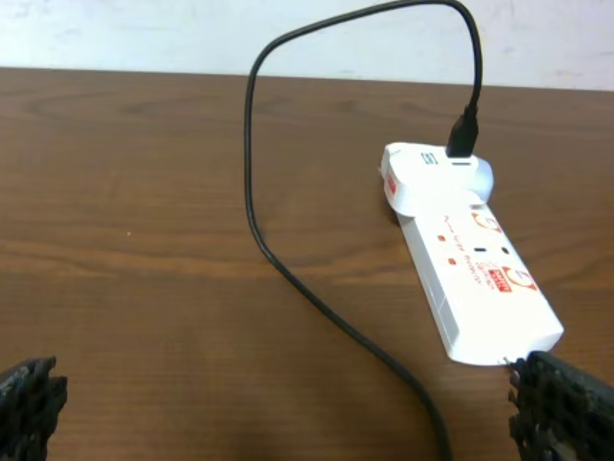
For someone being photographed and looking back at this camera, is the adapter on their left or right? Answer in JSON. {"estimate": "left"}
If the goal is to get the black plug farther from the photo's vertical midline, should I tap its left or right side? Answer in JSON. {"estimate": "left"}
Within the frame, could more equal-width items be lined up side by side to the left of the black plug than to its right? Answer in JSON. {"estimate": "yes"}
If pixel rows were numbered from the bottom of the photo upward, which of the adapter or the black plug would sit on a higher-numbered row? Answer in JSON. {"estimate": "the black plug"}
Reading the picture as a north-up map, is the adapter further north than the black plug? Answer in JSON. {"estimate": "no"}
